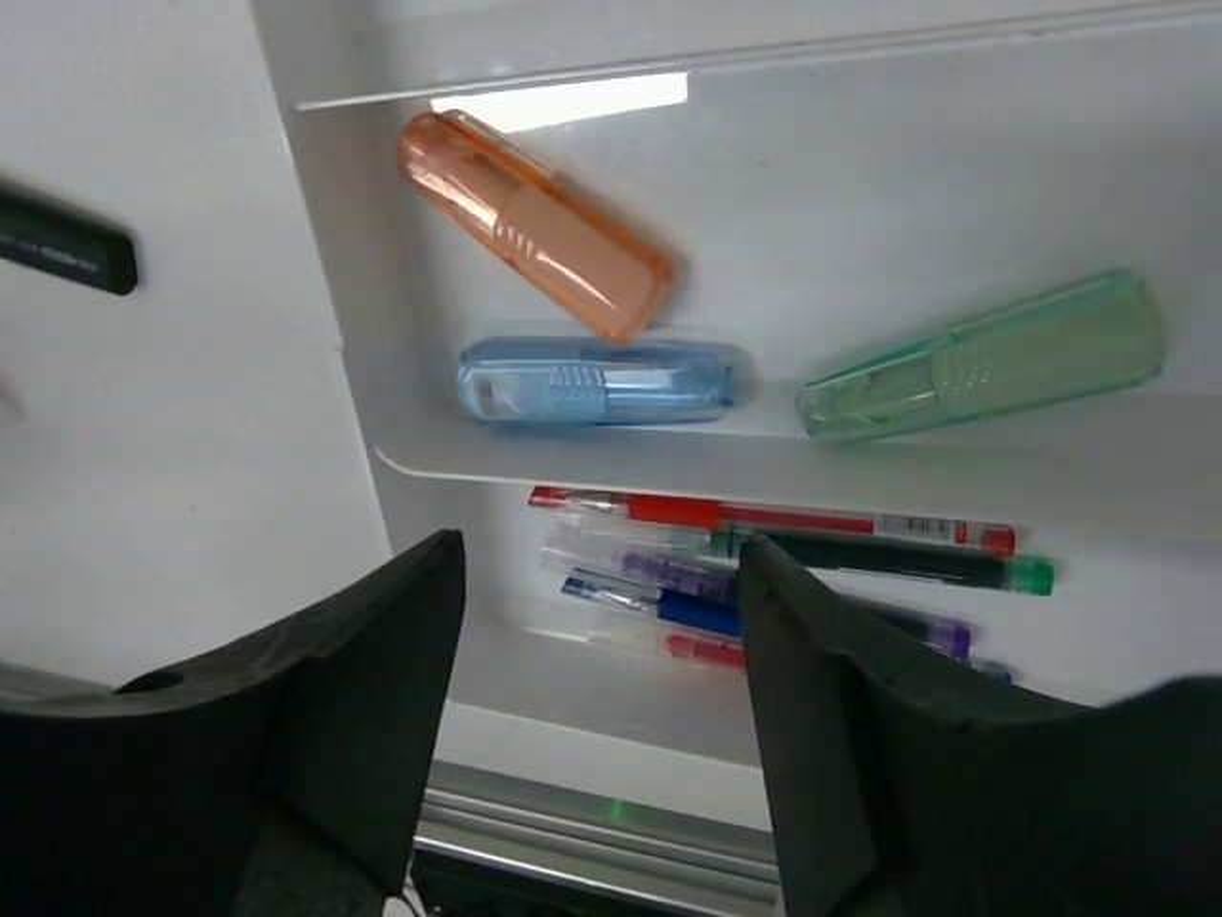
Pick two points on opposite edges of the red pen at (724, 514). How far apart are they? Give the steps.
Actual size ≈ 14.9 cm
Edges: (531, 498), (1014, 540)
Size in pixels = sqrt((1014 - 531)^2 + (540 - 498)^2) = 485 px
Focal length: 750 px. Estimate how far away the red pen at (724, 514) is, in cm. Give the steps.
Depth = focal length * actual size / size in pixels = 750 * 14.9 / 485 = 23.0 cm
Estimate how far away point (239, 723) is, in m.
0.066
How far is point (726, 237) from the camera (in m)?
0.198
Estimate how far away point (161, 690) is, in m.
0.072
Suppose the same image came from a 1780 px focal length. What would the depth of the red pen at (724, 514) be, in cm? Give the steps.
Depth = focal length * actual size / size in pixels = 1780 * 14.9 / 485 = 54.7 cm
